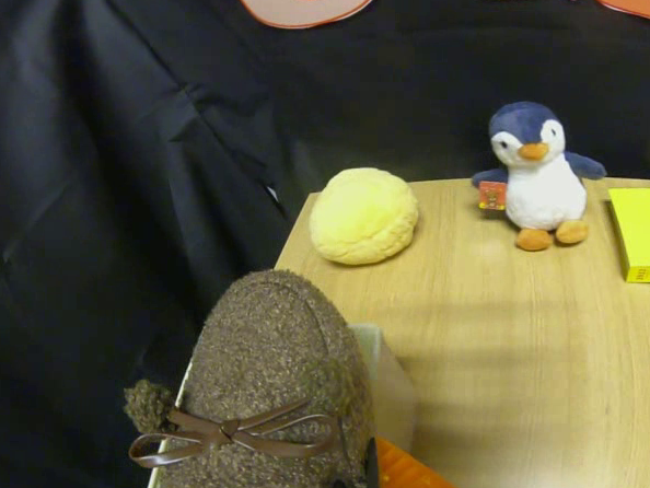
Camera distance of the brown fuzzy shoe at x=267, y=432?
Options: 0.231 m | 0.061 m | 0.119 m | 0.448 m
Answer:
0.119 m
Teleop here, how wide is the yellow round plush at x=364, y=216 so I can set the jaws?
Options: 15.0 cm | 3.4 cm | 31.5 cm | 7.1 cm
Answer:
15.0 cm
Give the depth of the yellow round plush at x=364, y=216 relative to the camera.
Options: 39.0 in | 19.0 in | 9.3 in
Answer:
19.0 in
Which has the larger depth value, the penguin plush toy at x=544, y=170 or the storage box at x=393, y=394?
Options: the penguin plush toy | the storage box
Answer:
the penguin plush toy
